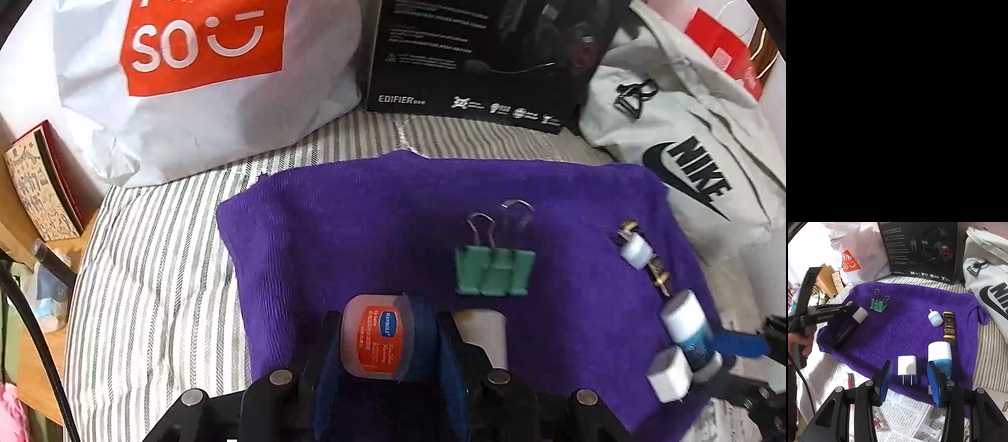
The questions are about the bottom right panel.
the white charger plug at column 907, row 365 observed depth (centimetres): 14.5
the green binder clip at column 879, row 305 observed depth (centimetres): 24.2
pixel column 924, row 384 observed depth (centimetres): 14.7
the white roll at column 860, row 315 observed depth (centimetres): 23.0
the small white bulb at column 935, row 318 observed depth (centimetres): 18.0
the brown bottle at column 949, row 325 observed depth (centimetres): 17.7
